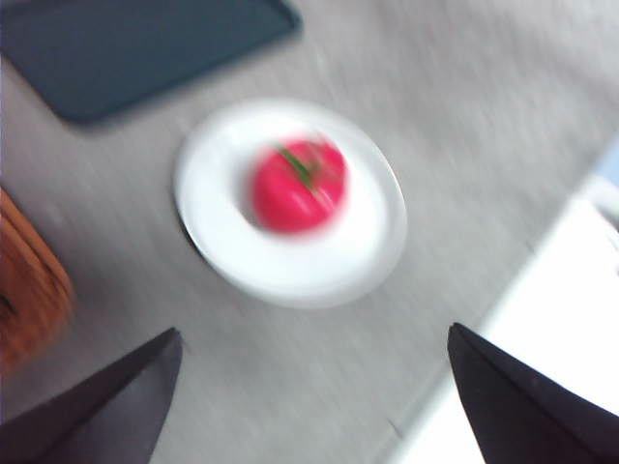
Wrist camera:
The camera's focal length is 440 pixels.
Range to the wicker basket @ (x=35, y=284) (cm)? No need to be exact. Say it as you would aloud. Twenty-four centimetres.
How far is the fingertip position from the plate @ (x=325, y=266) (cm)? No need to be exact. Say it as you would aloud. Twenty-three centimetres.
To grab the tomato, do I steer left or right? Left.
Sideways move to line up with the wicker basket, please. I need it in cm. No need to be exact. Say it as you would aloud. Left: fifteen centimetres.
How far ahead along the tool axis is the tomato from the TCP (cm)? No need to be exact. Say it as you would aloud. Twenty-one centimetres.
